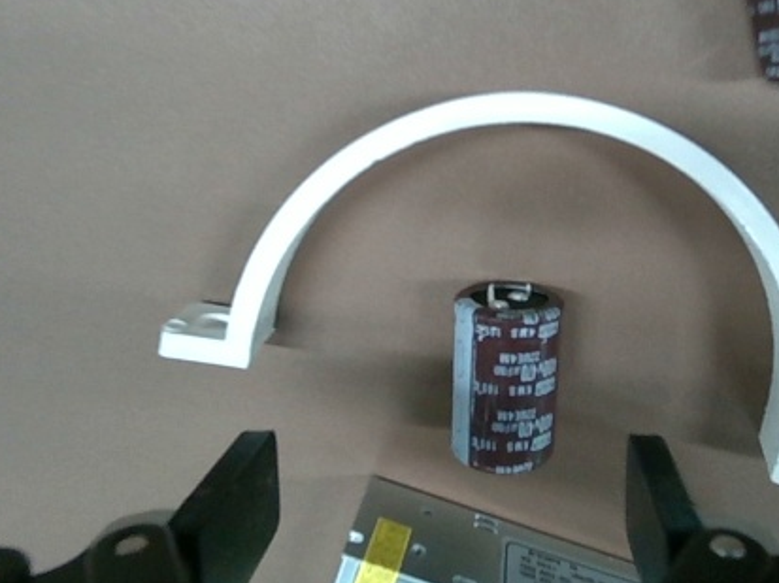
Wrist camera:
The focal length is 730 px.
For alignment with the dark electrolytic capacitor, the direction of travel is right.
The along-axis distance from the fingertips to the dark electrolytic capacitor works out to 0.03 m.
